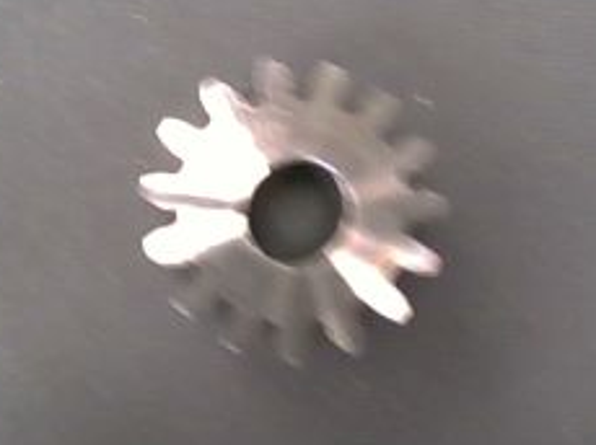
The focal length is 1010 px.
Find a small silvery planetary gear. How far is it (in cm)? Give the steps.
Position in the image: (296, 200)
Edges: (147, 200), (420, 224)
Apparent span = √((420 − 147)² + (224 − 200)²) = 274 px
True span ≈ 3.8 cm
Distance = focal length × true span ÷ apparent span = 1010 × 3.8 ÷ 274 = 14.0 cm
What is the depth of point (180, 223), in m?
0.14
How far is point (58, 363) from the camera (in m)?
0.16
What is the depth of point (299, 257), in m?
0.14
